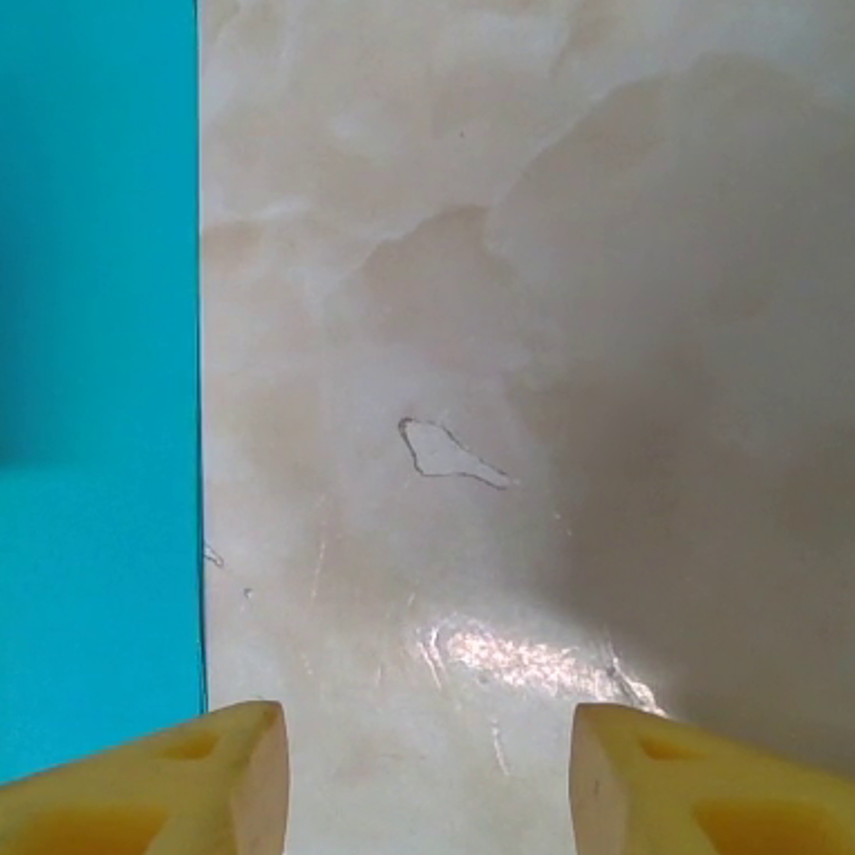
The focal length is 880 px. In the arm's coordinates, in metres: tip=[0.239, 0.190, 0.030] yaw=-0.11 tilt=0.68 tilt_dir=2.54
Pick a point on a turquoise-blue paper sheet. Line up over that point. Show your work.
Turquoise-blue paper sheet: pixel (1, 86)
Where the gripper would land: (529, 673)
Gap right in the picture ≈ -0.100 m
Gap up in the picture ≈ 0.083 m
Picture right, in the arm's axes = (cos(yaw), sin(yaw)) = (cos(-0.11), sin(-0.11)) = (0.994, -0.110)
Picture up, in the arm's axes = (-sin(yaw), cos(yaw)) = (0.110, 0.994)
Move = gap right * picture right + gap up * picture up = -0.100 * (0.994, -0.110) + 0.083 * (0.110, 0.994) = (-0.090, 0.094) m
Goal = tip + move = (0.239, 0.190) + (-0.090, 0.094) = (0.149, 0.284) m
Distance to move = sqrt((-0.090)^2 + 0.094^2) = 0.130 m
Lined up already (within 0.02 m)? 0.130 >= 0.02, so no
